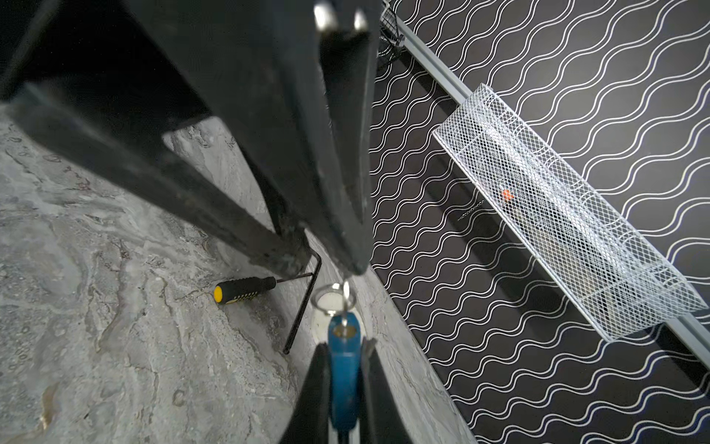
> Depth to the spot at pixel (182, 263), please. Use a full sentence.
The spot at pixel (182, 263) has a depth from the camera of 328 millimetres.
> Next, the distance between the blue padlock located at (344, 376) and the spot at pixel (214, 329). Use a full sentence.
The estimated distance from the spot at pixel (214, 329) to the blue padlock located at (344, 376) is 291 millimetres.
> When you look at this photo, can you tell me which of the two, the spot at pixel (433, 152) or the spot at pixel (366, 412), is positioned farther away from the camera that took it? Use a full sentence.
When the spot at pixel (433, 152) and the spot at pixel (366, 412) are compared by camera distance, the farther is the spot at pixel (433, 152).
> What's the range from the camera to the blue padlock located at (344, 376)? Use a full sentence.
The picture puts the blue padlock located at (344, 376) at a depth of 77 millimetres.
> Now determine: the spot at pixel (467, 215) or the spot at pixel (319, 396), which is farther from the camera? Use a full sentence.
From the camera's viewpoint, the farther of the spot at pixel (467, 215) and the spot at pixel (319, 396) is the spot at pixel (467, 215).
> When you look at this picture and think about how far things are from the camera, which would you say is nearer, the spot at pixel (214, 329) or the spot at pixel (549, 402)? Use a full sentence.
Comparing the spot at pixel (214, 329) and the spot at pixel (549, 402), the smaller distance from the camera belongs to the spot at pixel (214, 329).
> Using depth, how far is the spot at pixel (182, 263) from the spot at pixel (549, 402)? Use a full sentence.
In the real scene, the spot at pixel (182, 263) and the spot at pixel (549, 402) are separated by 692 millimetres, point to point.
